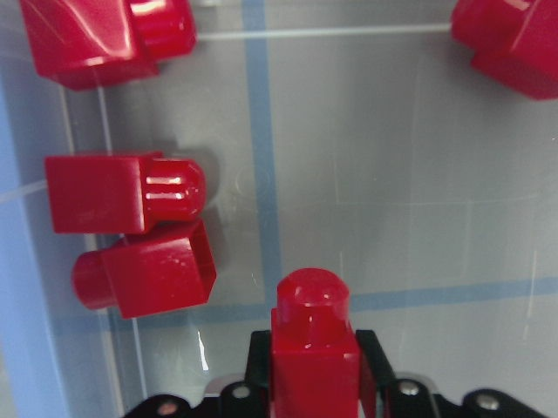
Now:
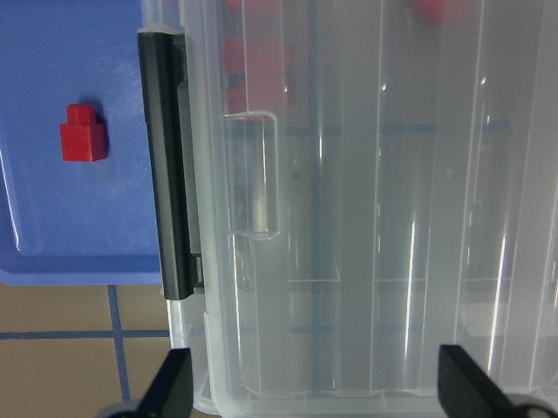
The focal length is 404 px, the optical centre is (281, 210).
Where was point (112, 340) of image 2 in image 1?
out of view
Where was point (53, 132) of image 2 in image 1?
out of view
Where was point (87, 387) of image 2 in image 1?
out of view
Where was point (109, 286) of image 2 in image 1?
out of view
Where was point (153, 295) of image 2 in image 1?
out of view
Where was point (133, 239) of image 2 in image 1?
out of view
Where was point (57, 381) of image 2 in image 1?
out of view
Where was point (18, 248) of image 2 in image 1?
out of view
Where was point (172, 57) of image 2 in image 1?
out of view
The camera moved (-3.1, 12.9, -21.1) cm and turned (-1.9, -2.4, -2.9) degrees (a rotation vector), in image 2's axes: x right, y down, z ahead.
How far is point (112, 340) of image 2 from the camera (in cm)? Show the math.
In image 1: out of view, so can't triangulate
Depth ≈ 48.7 cm
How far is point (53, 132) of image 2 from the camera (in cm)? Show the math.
In image 1: out of view, so can't triangulate
Depth ≈ 42.6 cm
